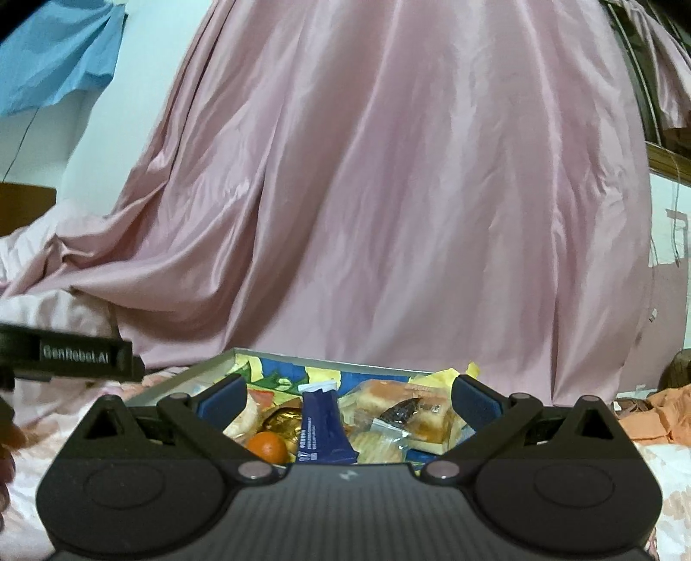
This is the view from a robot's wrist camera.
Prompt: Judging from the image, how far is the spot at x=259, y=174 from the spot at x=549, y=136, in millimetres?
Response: about 569 millimeters

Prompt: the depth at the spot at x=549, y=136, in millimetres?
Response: about 492 millimeters

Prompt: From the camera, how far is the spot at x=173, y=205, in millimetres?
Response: about 521 millimeters

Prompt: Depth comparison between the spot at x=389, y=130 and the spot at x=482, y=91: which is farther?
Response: the spot at x=389, y=130

